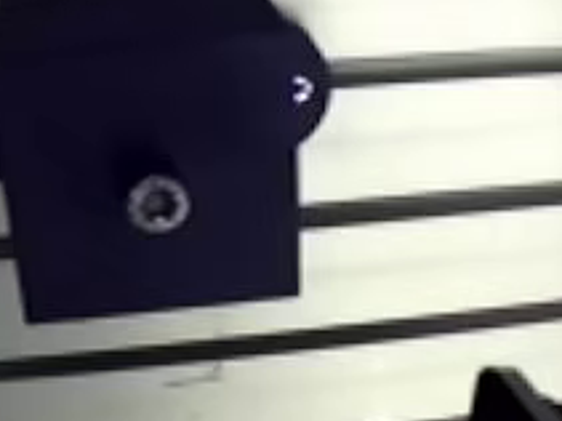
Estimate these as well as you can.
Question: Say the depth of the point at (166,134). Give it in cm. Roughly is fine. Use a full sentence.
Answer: Seen from the camera, the point at (166,134) lies at a depth of 25 cm.

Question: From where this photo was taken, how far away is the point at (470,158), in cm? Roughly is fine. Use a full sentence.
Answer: The range from the camera to the point at (470,158) is 35 cm.

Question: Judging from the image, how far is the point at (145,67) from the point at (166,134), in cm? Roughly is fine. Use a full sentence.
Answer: The real-world distance between the point at (145,67) and the point at (166,134) is approximately 2 cm.

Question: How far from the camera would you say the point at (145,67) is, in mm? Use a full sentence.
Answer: Seen from the camera, the point at (145,67) lies at a depth of 240 mm.

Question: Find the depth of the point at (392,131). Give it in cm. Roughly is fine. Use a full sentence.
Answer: Looking through the camera, the point at (392,131) is about 34 cm away.

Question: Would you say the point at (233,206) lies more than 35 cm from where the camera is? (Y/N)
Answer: N

